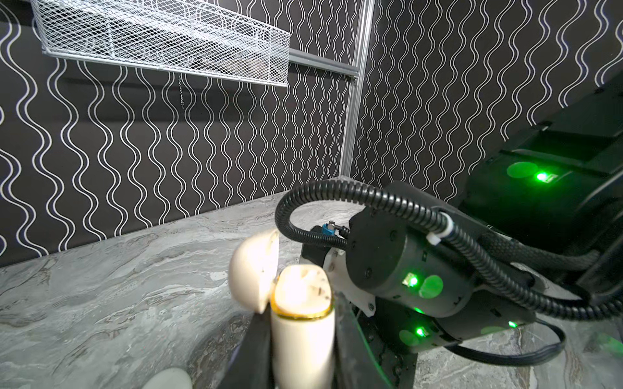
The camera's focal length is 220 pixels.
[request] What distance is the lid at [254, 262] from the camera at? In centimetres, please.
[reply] ~7.4cm.
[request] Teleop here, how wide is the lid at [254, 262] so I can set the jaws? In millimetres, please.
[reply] ~17mm.
